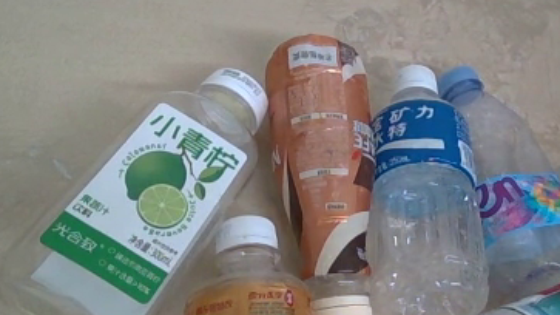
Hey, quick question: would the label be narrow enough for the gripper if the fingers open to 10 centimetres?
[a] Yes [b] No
a
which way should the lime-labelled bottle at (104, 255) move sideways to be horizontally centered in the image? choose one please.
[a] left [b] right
b
